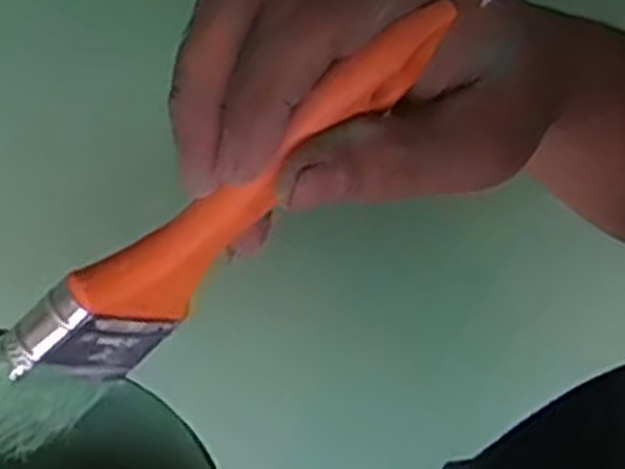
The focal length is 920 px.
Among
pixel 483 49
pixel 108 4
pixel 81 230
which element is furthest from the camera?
pixel 81 230

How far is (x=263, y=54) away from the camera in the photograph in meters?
0.224

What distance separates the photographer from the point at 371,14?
0.223 m

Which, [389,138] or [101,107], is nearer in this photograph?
[389,138]

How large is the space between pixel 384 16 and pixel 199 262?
0.083m

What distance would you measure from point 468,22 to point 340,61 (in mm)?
38

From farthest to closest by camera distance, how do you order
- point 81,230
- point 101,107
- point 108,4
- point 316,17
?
point 81,230 > point 101,107 > point 108,4 > point 316,17

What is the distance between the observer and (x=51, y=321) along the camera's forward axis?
0.247 metres

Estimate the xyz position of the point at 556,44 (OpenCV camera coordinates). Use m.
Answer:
(0.075, -0.058, 0.281)

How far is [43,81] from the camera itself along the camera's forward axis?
0.623 m

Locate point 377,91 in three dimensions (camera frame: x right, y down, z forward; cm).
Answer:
(1.6, -3.6, 23.3)

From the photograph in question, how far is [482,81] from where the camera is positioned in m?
0.248

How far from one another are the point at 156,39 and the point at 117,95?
0.057 metres

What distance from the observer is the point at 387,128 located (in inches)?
9.11

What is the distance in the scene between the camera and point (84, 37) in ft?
1.943

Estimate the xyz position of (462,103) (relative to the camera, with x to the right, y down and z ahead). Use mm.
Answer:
(40, -35, 246)

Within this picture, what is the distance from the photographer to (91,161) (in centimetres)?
67.1

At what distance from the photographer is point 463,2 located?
0.773 ft

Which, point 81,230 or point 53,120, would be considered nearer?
point 53,120

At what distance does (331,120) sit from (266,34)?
0.089ft

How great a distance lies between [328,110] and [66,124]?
1.489 feet

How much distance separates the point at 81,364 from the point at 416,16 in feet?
0.437

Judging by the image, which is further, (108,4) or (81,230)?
(81,230)
